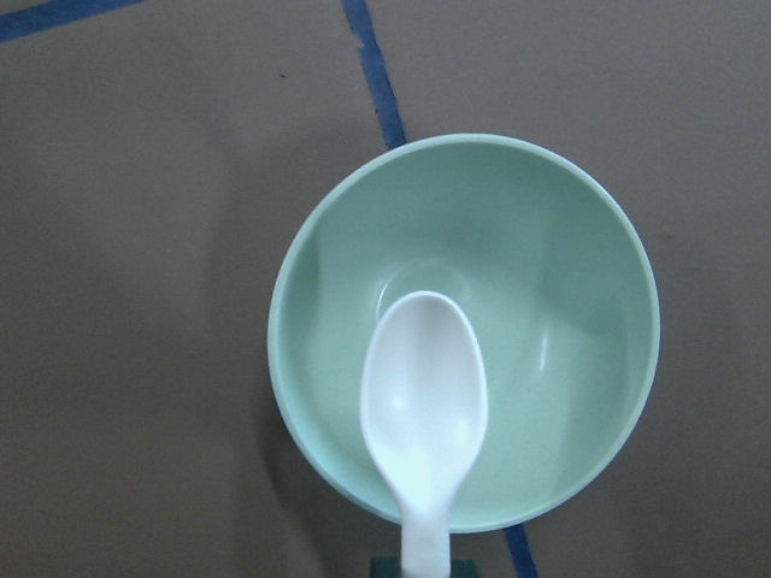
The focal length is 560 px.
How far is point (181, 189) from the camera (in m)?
0.228
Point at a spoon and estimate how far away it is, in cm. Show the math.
Position in the image: (423, 403)
Edge pixels: (363, 434), (484, 434)
Size in the image = 484 - 363 = 121 px
Real size ≈ 3.2 cm
Depth = focal length · real size / size in the image = 560 · 3.2 / 121 = 14.8 cm
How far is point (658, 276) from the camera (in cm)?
25.3
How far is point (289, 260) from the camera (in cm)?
18.2
